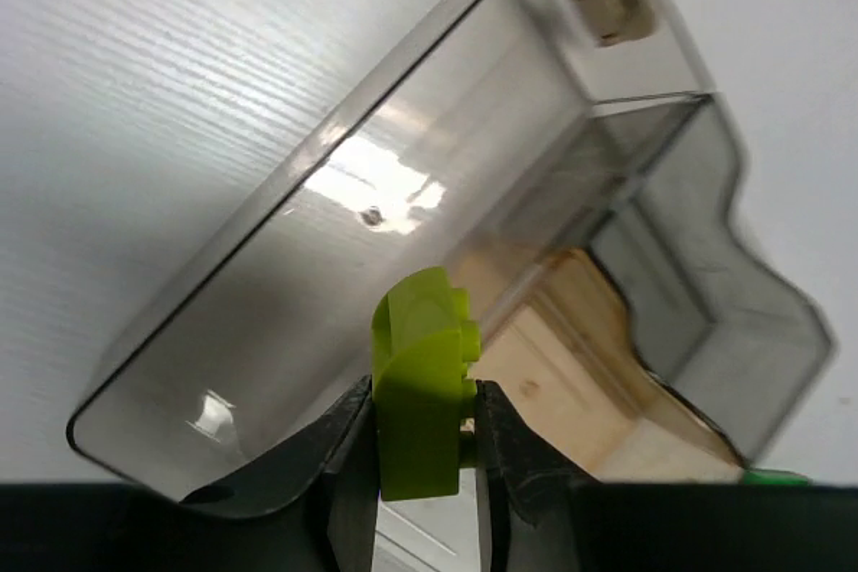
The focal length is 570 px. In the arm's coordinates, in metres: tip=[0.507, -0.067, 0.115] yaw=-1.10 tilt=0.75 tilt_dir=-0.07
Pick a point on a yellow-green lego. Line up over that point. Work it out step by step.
Yellow-green lego: at (424, 336)
Going straight down, the gripper lands at: (430, 391)
Error right in the image ≈ -0.010 m
Error up in the image ≈ 0.021 m
Image right, in the arm's axes = (cos(yaw), sin(yaw)) = (cos(-1.10), sin(-1.10)) = (0.454, -0.891)
Image up, in the arm's axes = (-sin(yaw), cos(yaw)) = (0.891, 0.454)
Move = error right × image right + error up × image up = -0.010 × (0.454, -0.891) + 0.021 × (0.891, 0.454) = (0.014, 0.018) m
New position = tip + move = (0.507, -0.067) + (0.014, 0.018) = (0.521, -0.049) m
Length of the move = √(0.014² + 0.018²) = 0.023 m
Already lined up (within 0.02 m)? 0.023 ≥ 0.02, so no
